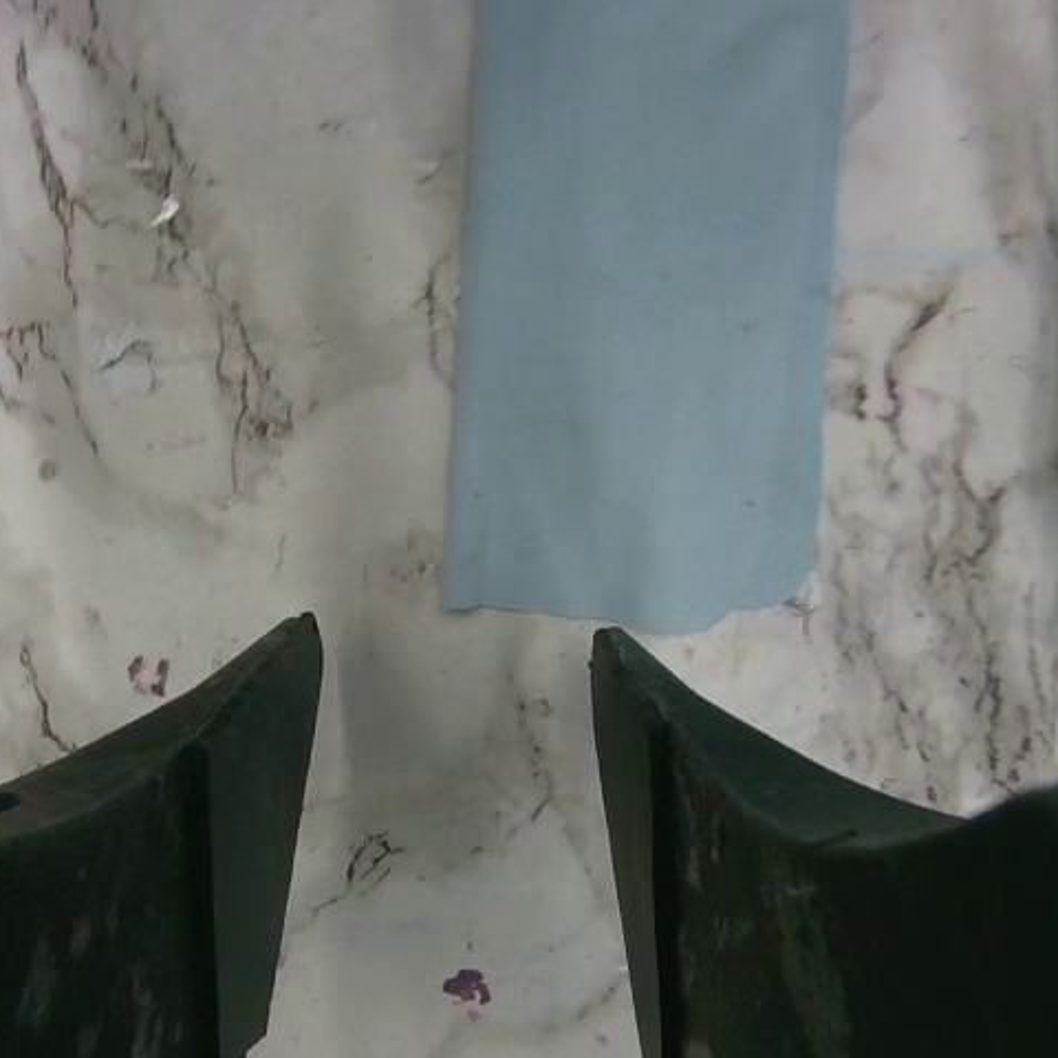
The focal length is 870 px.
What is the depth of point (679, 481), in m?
0.168
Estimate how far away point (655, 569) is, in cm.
16.9
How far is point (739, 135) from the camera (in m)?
0.162
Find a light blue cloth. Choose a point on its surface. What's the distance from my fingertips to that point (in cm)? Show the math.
Where the fingertips would meet: at (451, 648), depth ≈ 14.9 cm
Light blue cloth: at (657, 144), depth ≈ 16.2 cm
Forward = object depth - fingertip depth = 16.2 - 14.9 = 1.3 cm
Right of the fingertips ≈ 3.8 cm
Down from the fingertips ≈ -9.3 cm
Distance = √(forward² + right² + down²) = √(1.3² + 3.8² + (-9.3)²) = 10.1 cm
